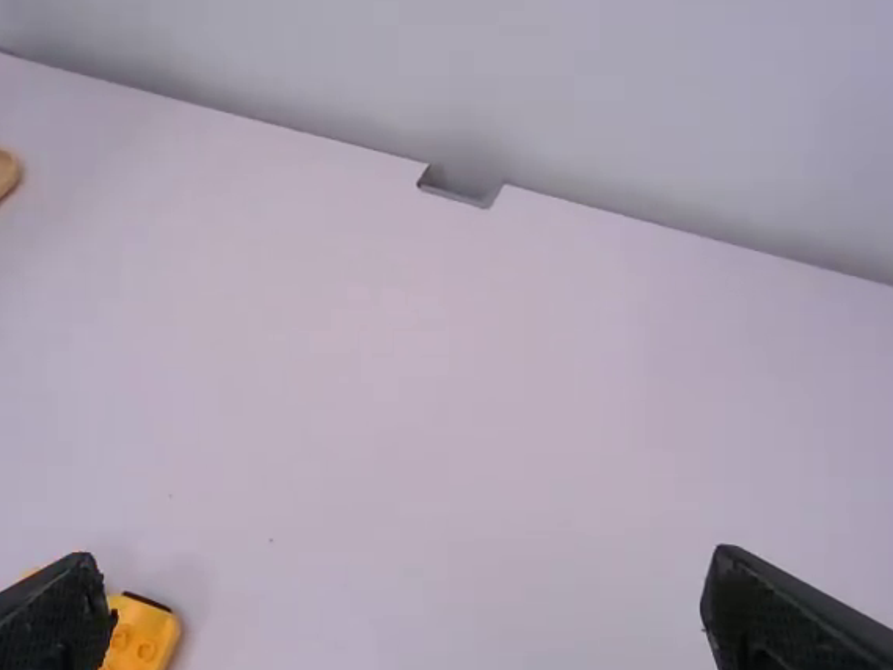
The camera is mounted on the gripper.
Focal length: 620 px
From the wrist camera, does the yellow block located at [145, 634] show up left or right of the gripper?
left

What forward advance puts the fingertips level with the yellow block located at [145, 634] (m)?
0.144

